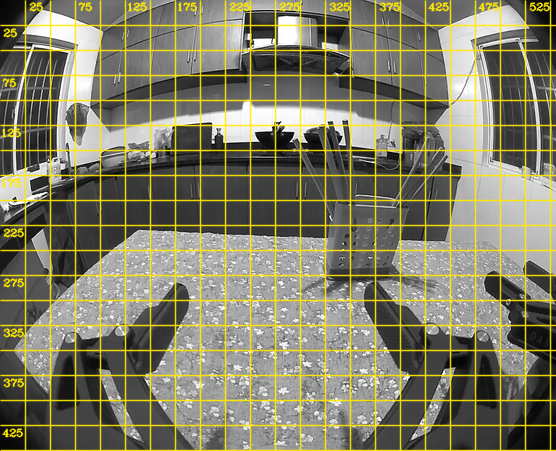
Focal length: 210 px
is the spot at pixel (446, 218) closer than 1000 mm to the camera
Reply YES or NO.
NO
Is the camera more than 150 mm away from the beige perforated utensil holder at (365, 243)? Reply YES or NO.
YES
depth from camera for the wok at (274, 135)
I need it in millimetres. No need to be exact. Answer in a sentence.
Seen from the camera, the wok at (274, 135) lies at a depth of 1479 mm.
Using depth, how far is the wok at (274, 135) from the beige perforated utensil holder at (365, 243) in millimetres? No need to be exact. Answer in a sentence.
The actual distance between the wok at (274, 135) and the beige perforated utensil holder at (365, 243) is close to 1345 mm.
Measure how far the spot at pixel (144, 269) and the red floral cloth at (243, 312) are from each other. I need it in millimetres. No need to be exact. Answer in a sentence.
The direct distance between the spot at pixel (144, 269) and the red floral cloth at (243, 312) works out to 231 mm.
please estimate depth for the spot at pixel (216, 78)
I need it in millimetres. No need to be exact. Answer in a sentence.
From the viewpoint of this photo, the spot at pixel (216, 78) is 1491 mm away.
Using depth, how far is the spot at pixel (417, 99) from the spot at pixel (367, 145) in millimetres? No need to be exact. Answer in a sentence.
As the crow flies, the spot at pixel (417, 99) to the spot at pixel (367, 145) is 783 mm.
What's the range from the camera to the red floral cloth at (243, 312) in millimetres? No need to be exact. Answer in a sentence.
From the lens, the red floral cloth at (243, 312) is about 288 mm away.
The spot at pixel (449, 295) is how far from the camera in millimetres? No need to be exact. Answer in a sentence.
Along the camera's viewing axis, the spot at pixel (449, 295) is 294 mm out.
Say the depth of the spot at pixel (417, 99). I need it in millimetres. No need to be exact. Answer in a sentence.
From the lens, the spot at pixel (417, 99) is about 1497 mm away.
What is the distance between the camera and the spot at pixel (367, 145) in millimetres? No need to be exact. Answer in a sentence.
The distance from the camera to the spot at pixel (367, 145) is 1886 mm.
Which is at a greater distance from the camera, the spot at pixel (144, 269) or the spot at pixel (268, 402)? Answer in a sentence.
Comparing the spot at pixel (268, 402) and the spot at pixel (144, 269), the more distant object is the spot at pixel (144, 269).
